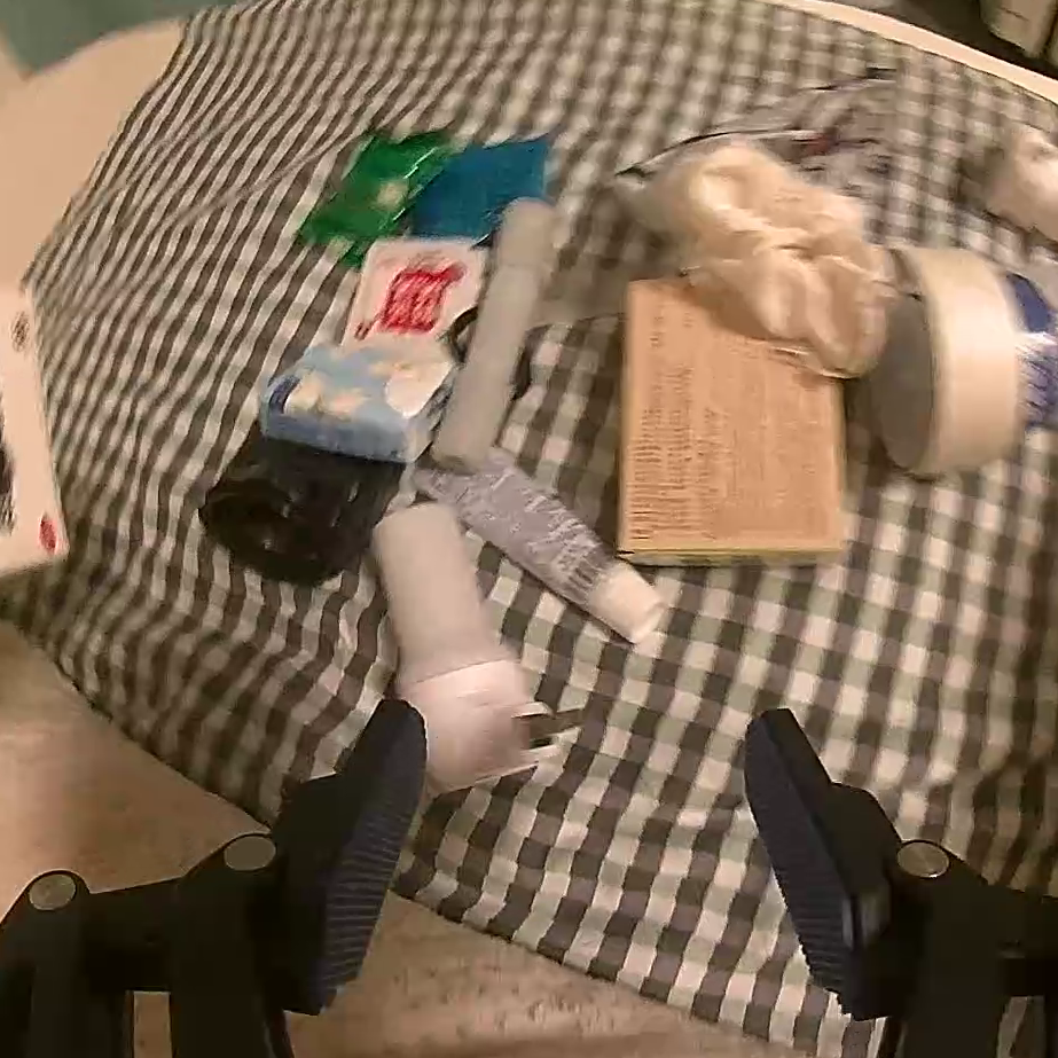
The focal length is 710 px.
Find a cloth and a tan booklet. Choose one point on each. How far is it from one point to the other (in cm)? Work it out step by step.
Cloth: pixel (930, 661), depth ≈ 22.3 cm
Tan booklet: pixel (729, 432), depth ≈ 23.9 cm
Difference in the image plane ≈ 10.7 cm
Depth difference = 23.9 - 22.3 = 1.6 cm
Distance = √(difference in the image plane² + depth difference²) = √(10.7² + 1.6²) = 10.8 cm
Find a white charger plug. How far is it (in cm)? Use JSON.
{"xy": [454, 661], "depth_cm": 23.4}
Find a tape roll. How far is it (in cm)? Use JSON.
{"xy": [964, 363], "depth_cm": 20.0}
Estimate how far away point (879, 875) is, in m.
0.072
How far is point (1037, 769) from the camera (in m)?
0.205
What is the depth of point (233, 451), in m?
0.288
